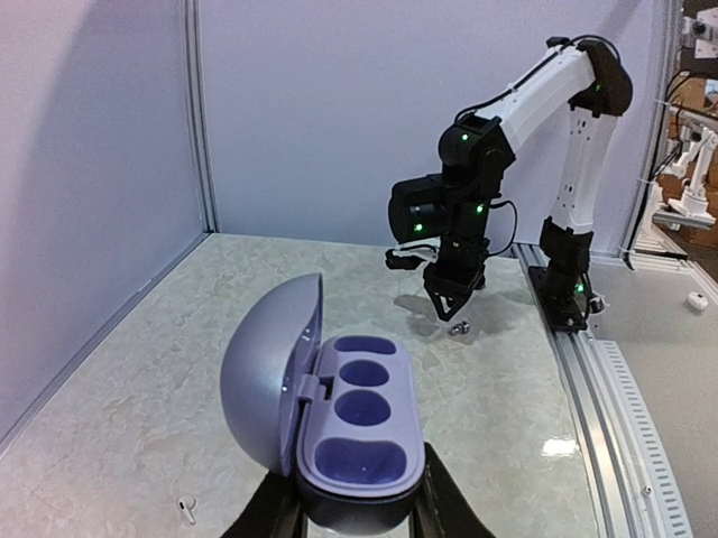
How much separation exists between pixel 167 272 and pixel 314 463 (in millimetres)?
753

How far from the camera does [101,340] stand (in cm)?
52.8

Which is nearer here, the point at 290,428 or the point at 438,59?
the point at 290,428

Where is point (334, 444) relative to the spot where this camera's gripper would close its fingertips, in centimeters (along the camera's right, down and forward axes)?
(-0.5, -1.5, -1.9)

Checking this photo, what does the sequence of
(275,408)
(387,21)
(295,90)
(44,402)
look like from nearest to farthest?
(275,408) < (44,402) < (387,21) < (295,90)

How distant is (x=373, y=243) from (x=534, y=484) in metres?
0.641

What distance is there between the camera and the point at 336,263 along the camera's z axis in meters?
0.748

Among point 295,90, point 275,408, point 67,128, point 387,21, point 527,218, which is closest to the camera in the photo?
point 275,408

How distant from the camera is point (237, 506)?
1.044ft

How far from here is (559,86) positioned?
396 mm

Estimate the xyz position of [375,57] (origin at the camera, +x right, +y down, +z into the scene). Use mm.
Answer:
(39, -409, 682)

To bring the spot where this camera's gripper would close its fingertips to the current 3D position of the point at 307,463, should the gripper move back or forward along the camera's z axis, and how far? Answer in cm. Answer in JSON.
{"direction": "back", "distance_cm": 2.4}

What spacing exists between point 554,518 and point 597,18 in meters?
0.842

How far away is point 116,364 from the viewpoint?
0.479m

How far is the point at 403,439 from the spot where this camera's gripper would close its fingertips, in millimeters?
26

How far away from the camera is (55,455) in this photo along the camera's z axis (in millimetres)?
328

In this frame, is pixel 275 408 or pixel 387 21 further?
pixel 387 21

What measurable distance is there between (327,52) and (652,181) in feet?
2.495

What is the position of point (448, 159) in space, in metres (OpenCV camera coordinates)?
(0.106, -0.120, 0.420)

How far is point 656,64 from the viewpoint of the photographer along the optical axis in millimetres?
555

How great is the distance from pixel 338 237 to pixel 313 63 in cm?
39.8

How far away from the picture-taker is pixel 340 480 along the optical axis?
0.068 m

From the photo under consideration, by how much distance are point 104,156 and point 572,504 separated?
82.7 centimetres

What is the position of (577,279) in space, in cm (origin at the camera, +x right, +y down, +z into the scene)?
(37.9, 2.7, 57.9)

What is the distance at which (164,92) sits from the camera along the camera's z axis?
0.668 m

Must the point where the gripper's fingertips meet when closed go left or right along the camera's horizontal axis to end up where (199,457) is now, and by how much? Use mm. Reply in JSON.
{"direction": "left", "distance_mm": 175}

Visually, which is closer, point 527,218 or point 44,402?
point 44,402
